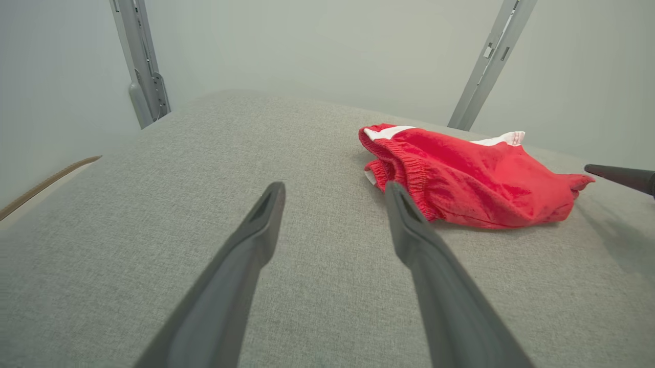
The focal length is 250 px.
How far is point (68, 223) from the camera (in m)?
0.217
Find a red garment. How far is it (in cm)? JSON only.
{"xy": [478, 185], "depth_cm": 23.5}
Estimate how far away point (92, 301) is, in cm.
17.4
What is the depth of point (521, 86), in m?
0.686
